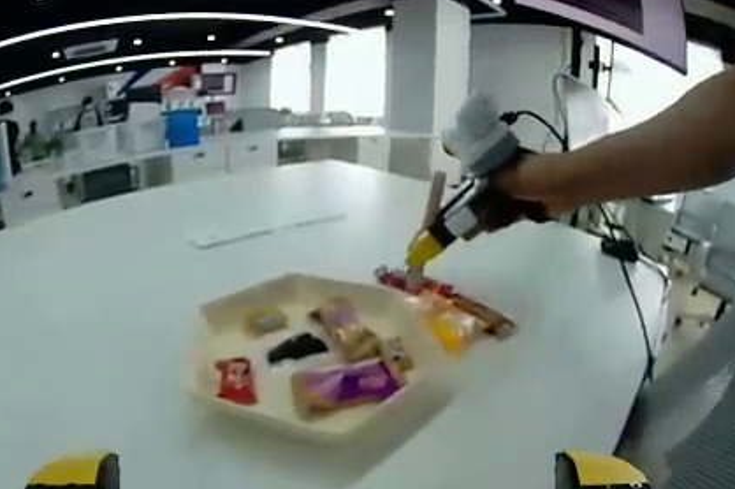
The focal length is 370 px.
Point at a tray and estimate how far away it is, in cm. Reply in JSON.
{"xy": [220, 338], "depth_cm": 33.5}
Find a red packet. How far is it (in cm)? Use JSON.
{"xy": [236, 372], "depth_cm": 28.3}
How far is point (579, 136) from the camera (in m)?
0.812
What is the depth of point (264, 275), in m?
0.476
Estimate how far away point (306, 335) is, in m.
0.333
